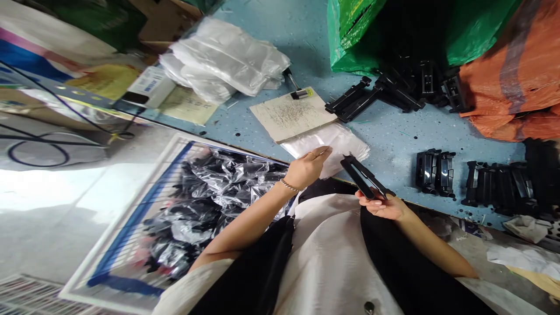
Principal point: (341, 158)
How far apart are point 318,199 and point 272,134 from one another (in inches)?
11.44

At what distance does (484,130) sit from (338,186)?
0.502m

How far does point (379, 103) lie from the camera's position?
43.3cm

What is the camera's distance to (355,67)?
1.390 feet

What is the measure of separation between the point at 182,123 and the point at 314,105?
36.6 cm

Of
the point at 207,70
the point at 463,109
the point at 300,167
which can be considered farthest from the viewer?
the point at 463,109

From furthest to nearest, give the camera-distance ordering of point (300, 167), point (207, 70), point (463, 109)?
point (463, 109) > point (207, 70) > point (300, 167)

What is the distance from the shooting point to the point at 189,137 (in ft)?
1.988

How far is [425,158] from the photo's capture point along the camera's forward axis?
0.385m

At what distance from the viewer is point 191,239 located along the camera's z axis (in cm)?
56.7

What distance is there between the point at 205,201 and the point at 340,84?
3.042ft

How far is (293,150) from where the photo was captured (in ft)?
1.248

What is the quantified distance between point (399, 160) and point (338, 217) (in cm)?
27.2

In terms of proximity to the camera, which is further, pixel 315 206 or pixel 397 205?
pixel 315 206

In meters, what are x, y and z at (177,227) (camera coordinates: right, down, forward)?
(-0.689, 0.385, 0.578)

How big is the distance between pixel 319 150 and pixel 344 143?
91mm

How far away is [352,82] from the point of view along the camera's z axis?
17.29 inches

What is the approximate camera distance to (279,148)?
391 millimetres

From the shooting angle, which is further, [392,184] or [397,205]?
[392,184]

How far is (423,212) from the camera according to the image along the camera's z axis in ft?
2.638

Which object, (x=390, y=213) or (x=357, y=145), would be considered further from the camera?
(x=357, y=145)

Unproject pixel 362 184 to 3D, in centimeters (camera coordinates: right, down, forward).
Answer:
(4.2, 7.4, 28.9)

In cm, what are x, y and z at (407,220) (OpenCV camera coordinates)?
(14.8, 19.0, 31.5)
